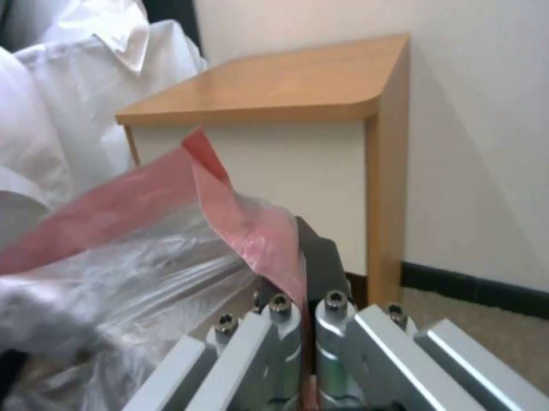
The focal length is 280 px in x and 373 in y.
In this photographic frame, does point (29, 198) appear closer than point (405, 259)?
Yes

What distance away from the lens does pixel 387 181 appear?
0.328m

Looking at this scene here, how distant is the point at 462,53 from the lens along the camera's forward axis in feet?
1.529

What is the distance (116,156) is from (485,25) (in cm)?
64.0

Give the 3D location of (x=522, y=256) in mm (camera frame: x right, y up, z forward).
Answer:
(486, -74, 541)

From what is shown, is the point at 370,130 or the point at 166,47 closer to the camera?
the point at 370,130

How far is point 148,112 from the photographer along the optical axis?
0.382 metres

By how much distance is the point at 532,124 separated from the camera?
458mm

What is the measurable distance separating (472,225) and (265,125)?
1.626 ft

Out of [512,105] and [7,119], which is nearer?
[7,119]

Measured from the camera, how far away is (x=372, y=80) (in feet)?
0.948

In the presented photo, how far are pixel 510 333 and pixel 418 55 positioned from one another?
455 millimetres

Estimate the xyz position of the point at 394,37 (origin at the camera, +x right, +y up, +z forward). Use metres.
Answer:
(0.202, 0.214, 0.467)

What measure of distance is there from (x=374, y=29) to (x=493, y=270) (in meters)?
0.445

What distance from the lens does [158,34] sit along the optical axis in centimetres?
58.5

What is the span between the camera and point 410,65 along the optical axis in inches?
19.94

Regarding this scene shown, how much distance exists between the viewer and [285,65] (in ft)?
1.498

